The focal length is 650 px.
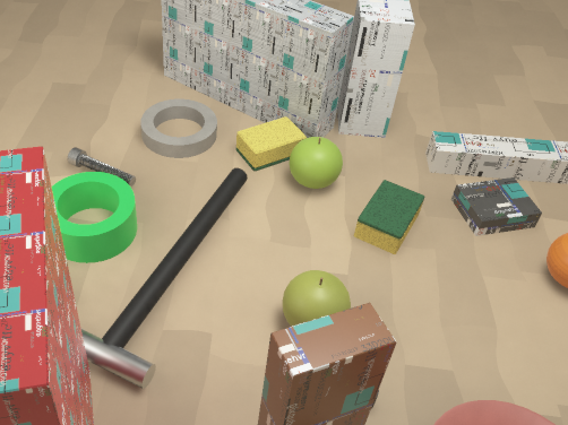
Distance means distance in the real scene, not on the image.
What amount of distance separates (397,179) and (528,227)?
0.590 ft

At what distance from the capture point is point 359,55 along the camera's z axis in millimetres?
898

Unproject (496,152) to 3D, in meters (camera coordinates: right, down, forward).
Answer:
(0.292, -0.084, 0.928)

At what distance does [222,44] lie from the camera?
953 millimetres

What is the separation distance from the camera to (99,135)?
37.04 inches

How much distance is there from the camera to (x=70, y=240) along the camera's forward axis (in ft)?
2.427

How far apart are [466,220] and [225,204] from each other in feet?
1.046

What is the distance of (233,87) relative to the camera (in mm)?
990

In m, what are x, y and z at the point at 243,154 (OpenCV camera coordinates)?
(-0.058, -0.084, 0.924)

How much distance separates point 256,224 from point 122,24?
0.561 metres

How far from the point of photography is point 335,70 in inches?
35.52

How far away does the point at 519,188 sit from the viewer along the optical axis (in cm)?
89.9

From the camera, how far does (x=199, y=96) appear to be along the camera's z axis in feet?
3.387

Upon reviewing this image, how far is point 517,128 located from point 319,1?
1.581ft

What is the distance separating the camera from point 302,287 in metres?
0.693

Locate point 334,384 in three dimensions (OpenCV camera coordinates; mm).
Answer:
(39, 137, 524)
